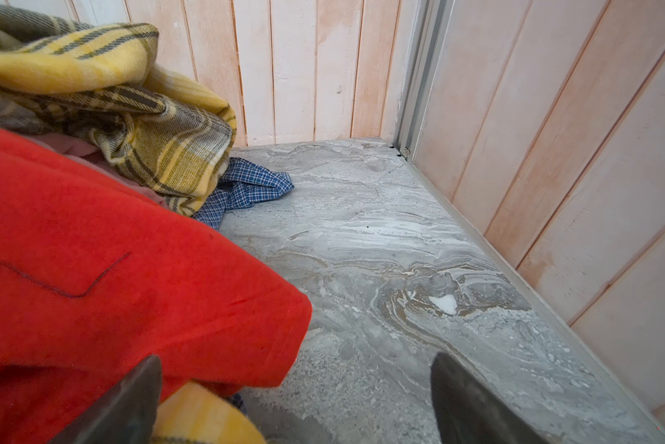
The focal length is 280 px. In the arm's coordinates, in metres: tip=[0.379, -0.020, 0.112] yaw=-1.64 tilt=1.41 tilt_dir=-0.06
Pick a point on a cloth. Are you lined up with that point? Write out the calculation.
Cloth: pixel (24, 71)
Spot straight below the gripper: below the image
Gap right in the image: about -0.111 m
Gap up in the image: about 0.082 m
Image right, in the arm's axes = (cos(yaw), sin(yaw)) = (cos(-1.64), sin(-1.64)) = (-0.069, -0.998)
Image up, in the arm's axes = (-sin(yaw), cos(yaw)) = (0.998, -0.069)
Move = gap right * image right + gap up * image up = -0.111 * (-0.069, -0.998) + 0.082 * (0.998, -0.069) = (0.089, 0.105) m
Target = tip + move = (0.379, -0.020) + (0.089, 0.105) = (0.468, 0.085) m
Distance to move = sqrt(0.089^2 + 0.105^2) = 0.138 m
Lined up (within 0.02 m)? 0.138 >= 0.02, so no
